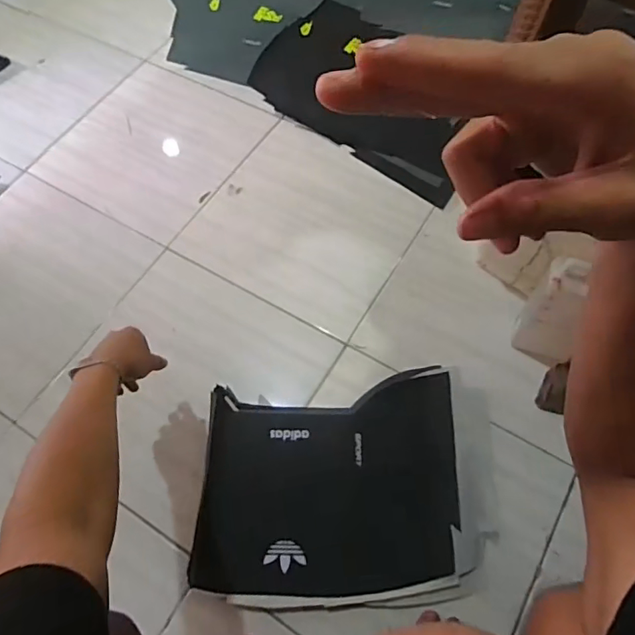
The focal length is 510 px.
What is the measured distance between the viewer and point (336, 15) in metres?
1.220

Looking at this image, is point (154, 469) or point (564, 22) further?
point (564, 22)

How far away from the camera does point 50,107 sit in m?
1.179

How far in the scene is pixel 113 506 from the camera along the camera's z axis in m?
0.425

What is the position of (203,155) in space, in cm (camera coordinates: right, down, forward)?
(-23.9, -33.9, 107.3)

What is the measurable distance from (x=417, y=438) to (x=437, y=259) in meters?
0.329

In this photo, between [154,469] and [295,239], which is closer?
[154,469]

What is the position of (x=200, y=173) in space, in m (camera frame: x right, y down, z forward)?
(-0.240, -0.294, 1.045)

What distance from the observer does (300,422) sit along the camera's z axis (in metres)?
0.785

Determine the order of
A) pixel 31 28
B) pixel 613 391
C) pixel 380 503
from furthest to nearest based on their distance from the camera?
pixel 31 28 > pixel 380 503 > pixel 613 391

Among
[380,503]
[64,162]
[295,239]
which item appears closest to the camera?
[380,503]

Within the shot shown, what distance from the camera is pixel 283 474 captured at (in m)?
0.753

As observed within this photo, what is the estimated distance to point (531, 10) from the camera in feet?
2.841

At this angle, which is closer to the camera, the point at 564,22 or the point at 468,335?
the point at 468,335

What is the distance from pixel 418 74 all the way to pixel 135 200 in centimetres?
93.9

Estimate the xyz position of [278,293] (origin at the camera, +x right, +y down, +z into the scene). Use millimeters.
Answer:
(-70, -44, 923)

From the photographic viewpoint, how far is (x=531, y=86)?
0.170 m

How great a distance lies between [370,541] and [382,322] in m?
0.348

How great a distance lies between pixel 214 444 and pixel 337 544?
230mm

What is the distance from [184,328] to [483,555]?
586mm

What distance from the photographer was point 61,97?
3.929 ft

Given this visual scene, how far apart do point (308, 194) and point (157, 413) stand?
503mm

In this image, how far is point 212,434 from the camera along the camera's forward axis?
777 mm
